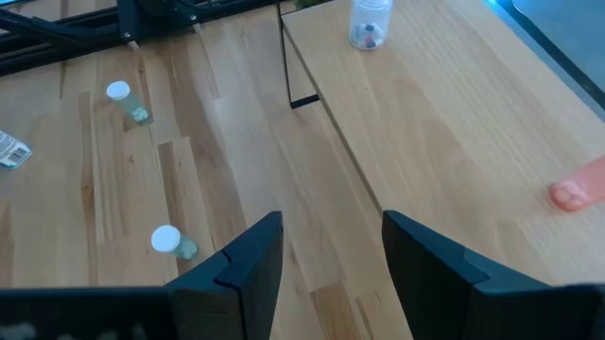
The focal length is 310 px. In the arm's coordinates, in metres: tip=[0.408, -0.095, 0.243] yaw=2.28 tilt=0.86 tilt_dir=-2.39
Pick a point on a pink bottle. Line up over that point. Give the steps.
Pink bottle: at (579, 192)
Going straight down, the gripper lands at: (330, 299)
Gap right in the picture ≈ 0.163 m
Gap up in the picture ≈ 0.049 m
Picture right, in the arm's axes = (cos(yaw), sin(yaw)) = (cos(2.28), sin(2.28)) = (-0.651, 0.759)
Picture up, in the arm's axes = (-sin(yaw), cos(yaw)) = (-0.759, -0.651)
Move = gap right * picture right + gap up * picture up = 0.163 * (-0.651, 0.759) + 0.049 * (-0.759, -0.651) = (-0.143, 0.092) m
Goal = tip + move = (0.408, -0.095) + (-0.143, 0.092) = (0.265, -0.003) m
Length of the move = sqrt((-0.143)^2 + 0.092^2) = 0.170 m
Already lined up (within 0.02 m)? 0.170 >= 0.02, so no
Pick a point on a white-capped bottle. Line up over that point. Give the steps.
White-capped bottle: at (171, 242)
Going straight down, the gripper lands at: (330, 299)
Gap right in the picture ≈ -0.155 m
Gap up in the picture ≈ 0.046 m
Picture right, in the arm's axes = (cos(yaw), sin(yaw)) = (cos(2.28), sin(2.28)) = (-0.651, 0.759)
Picture up, in the arm's axes = (-sin(yaw), cos(yaw)) = (-0.759, -0.651)
Move = gap right * picture right + gap up * picture up = -0.155 * (-0.651, 0.759) + 0.046 * (-0.759, -0.651) = (0.066, -0.148) m
Goal = tip + move = (0.408, -0.095) + (0.066, -0.148) = (0.474, -0.243) m
Length of the move = sqrt(0.066^2 + (-0.148)^2) = 0.162 m
Already lined up (within 0.02 m)? 0.162 >= 0.02, so no
